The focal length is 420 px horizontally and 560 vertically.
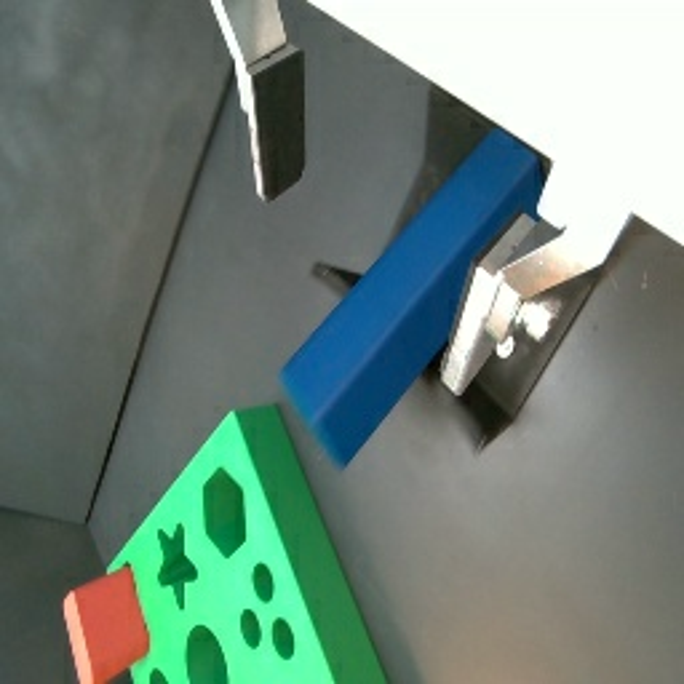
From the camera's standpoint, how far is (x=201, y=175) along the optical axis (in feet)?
1.35

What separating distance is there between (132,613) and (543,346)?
0.38m

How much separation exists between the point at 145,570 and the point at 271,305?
0.22 meters

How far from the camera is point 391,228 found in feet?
0.99

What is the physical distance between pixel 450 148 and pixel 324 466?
19.6 cm

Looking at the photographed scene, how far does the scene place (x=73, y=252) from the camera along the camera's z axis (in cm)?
41.5

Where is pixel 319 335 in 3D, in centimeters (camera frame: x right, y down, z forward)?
(-0.7, -0.3, 19.1)

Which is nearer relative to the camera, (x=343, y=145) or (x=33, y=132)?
(x=343, y=145)

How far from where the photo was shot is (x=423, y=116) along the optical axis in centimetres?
28.7

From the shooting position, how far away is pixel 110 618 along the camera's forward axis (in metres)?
0.36

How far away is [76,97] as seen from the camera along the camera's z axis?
1.208 ft

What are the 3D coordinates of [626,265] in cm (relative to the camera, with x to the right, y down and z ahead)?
(15.8, -3.2, 22.4)

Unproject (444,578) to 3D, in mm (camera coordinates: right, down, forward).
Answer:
(74, 117, 279)

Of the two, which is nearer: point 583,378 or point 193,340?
point 583,378

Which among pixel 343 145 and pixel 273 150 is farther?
pixel 343 145

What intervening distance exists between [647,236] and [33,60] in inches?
18.33

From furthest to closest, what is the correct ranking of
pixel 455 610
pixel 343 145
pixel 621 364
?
1. pixel 343 145
2. pixel 455 610
3. pixel 621 364

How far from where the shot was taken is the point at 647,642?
0.22m

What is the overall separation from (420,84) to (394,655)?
30.4cm

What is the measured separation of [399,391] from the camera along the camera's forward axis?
19.7 cm

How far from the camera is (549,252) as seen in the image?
99 millimetres

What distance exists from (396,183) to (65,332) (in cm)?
36.9

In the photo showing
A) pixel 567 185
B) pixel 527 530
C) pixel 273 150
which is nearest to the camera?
pixel 567 185
